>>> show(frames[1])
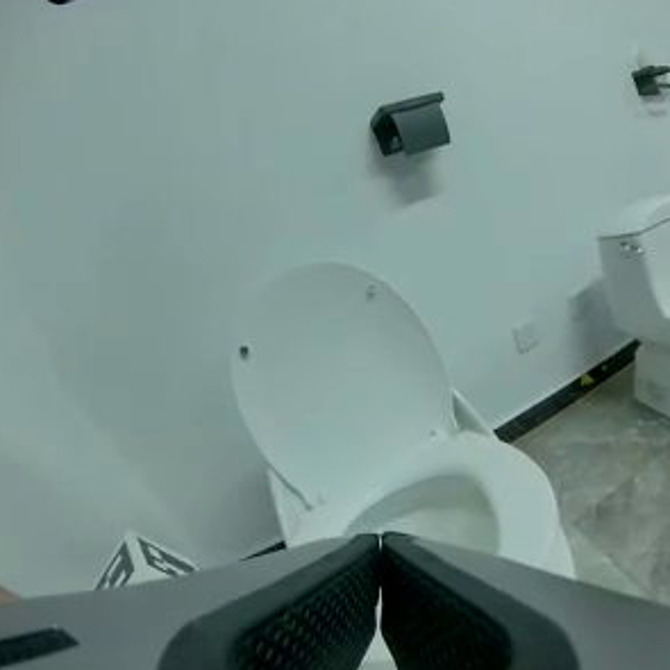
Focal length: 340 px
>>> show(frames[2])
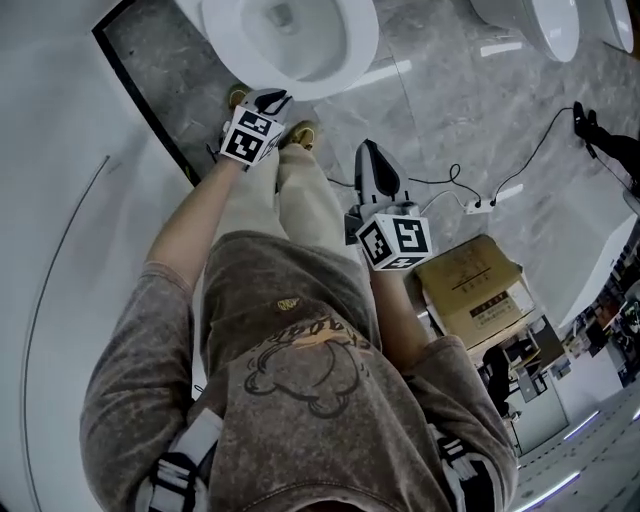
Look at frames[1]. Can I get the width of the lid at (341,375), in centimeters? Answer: The lid at (341,375): about 36.4 centimeters.
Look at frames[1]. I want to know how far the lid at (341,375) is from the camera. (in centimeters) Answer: It's about 61.5 centimeters away.
